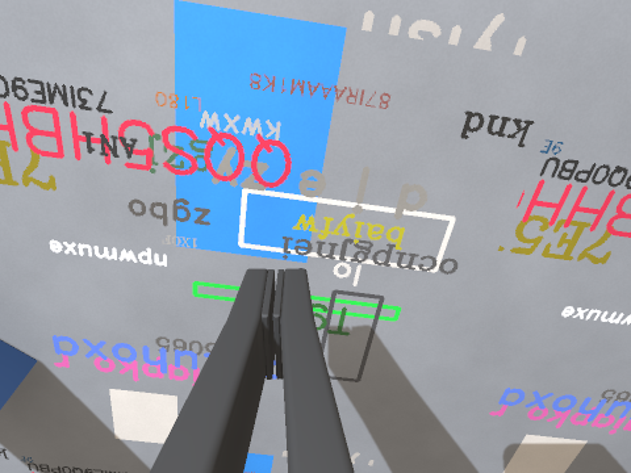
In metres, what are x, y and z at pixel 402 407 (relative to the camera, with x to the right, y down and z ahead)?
(0.042, 0.082, 0.205)

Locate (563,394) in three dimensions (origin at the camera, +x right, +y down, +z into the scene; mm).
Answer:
(114, 73, 200)

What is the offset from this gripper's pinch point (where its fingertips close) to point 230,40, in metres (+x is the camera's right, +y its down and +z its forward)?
(-0.013, -0.077, -0.007)

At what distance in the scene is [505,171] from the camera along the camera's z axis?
0.480 ft

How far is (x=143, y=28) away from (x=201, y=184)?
0.050m

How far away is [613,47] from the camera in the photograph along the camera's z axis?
127mm

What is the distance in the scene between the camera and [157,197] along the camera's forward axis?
15.1 centimetres

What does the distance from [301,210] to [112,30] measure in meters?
0.080

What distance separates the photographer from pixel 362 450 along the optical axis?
0.724ft

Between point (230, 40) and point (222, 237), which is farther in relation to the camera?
point (222, 237)

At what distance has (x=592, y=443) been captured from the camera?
0.218m

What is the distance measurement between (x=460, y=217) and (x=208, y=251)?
9.4cm

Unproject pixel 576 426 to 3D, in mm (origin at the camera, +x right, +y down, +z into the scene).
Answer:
(127, 92, 211)

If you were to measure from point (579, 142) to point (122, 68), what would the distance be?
0.147 metres

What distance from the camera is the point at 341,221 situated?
0.510 ft

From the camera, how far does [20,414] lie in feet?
0.682

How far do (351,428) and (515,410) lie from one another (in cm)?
7.9

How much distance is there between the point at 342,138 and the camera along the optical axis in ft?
0.461

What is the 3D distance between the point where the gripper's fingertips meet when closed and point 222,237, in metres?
0.040

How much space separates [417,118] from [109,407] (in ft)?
0.628

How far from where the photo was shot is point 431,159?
5.67 inches
